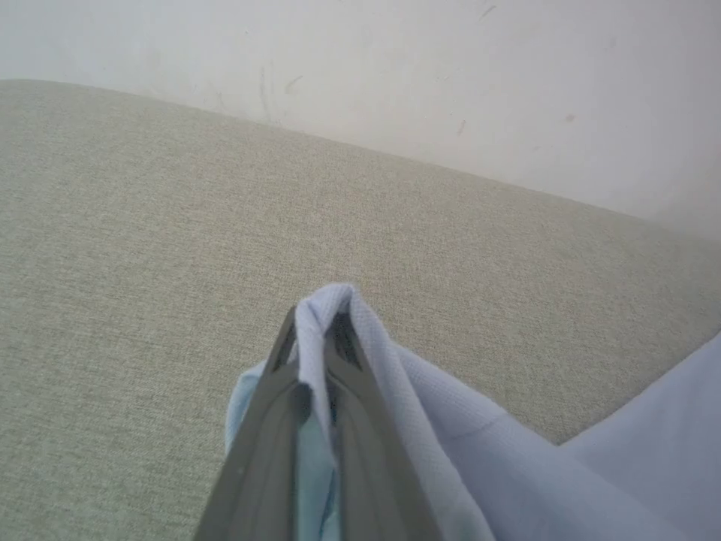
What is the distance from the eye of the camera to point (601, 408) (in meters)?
0.199

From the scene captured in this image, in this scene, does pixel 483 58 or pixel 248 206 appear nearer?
pixel 248 206

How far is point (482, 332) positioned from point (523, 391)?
36 mm

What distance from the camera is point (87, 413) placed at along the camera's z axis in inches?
5.45

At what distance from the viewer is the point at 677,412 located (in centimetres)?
20.9

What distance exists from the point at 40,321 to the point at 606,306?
326 mm

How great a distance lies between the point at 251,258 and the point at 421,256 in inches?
4.35

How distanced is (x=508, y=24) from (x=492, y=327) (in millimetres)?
367

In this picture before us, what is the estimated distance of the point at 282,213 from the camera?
0.249 metres

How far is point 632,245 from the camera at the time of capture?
1.059 ft

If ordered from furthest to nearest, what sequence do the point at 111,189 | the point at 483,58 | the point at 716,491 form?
the point at 483,58
the point at 111,189
the point at 716,491

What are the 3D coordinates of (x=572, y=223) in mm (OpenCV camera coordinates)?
(180, -40, 327)

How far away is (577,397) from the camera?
0.659 ft

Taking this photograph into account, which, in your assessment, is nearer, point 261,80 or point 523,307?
point 523,307

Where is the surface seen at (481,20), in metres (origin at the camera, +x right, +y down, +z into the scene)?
(0.132, -0.275, 0.406)

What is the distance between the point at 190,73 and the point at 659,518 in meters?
0.590

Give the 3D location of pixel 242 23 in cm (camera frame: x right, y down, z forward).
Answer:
(-14.0, -29.3, 41.6)

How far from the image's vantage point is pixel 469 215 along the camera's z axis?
0.985 ft

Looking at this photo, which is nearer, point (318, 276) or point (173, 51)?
point (318, 276)

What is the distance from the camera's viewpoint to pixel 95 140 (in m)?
0.264

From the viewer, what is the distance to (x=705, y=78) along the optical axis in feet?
1.429

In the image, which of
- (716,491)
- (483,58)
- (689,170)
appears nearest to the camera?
(716,491)

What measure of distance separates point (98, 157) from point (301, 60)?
0.948ft
